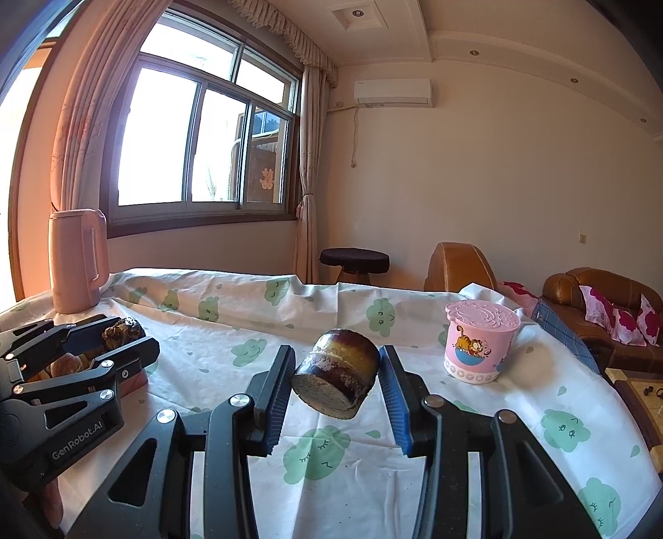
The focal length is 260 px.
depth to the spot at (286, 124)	80.8 inches
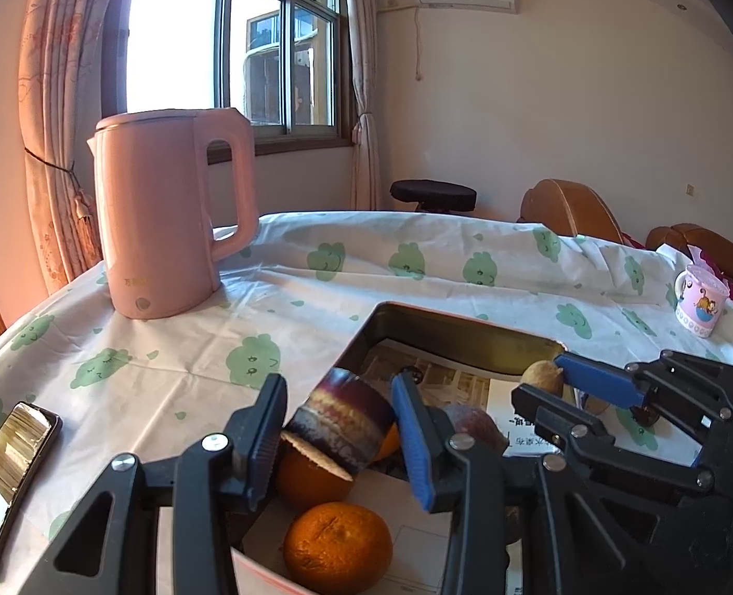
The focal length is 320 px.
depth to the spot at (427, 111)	84.2 inches
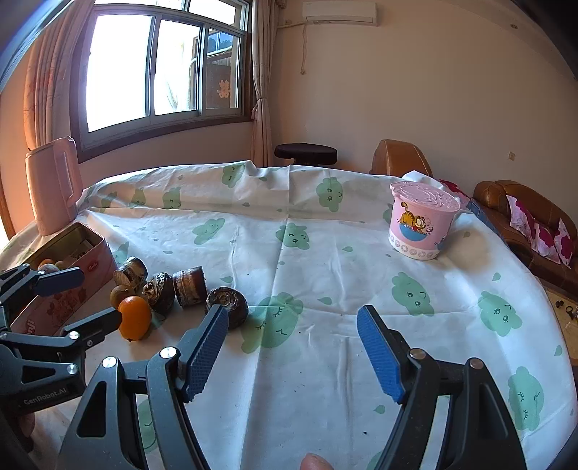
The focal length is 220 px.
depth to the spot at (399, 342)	3.1 inches
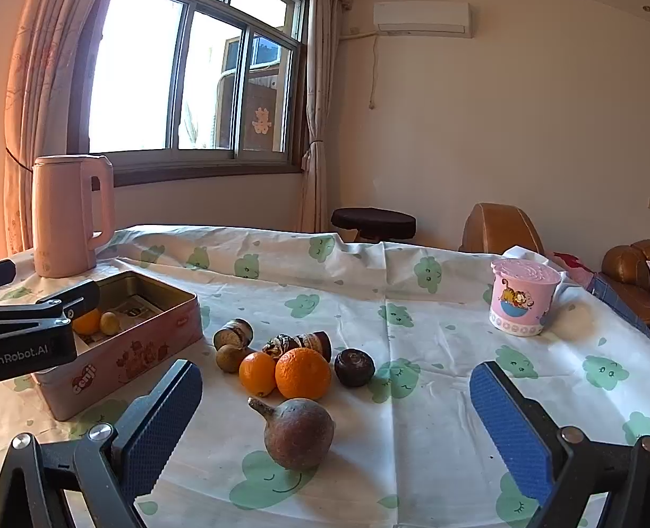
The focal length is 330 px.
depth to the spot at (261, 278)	20.0 inches
